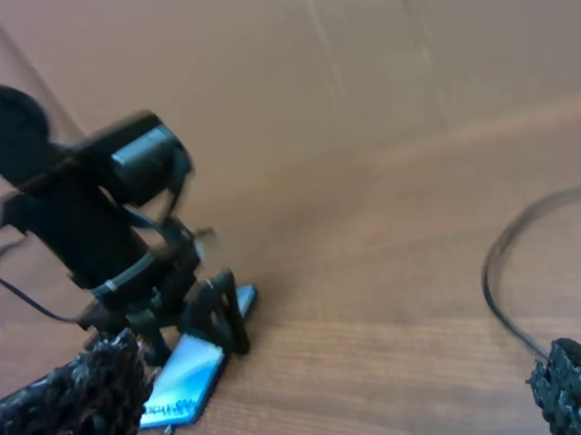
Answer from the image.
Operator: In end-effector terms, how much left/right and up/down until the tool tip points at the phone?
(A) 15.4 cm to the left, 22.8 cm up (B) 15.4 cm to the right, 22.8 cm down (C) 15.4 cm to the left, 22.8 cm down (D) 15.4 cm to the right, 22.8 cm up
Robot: C
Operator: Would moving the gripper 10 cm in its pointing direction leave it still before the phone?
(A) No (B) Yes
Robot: B
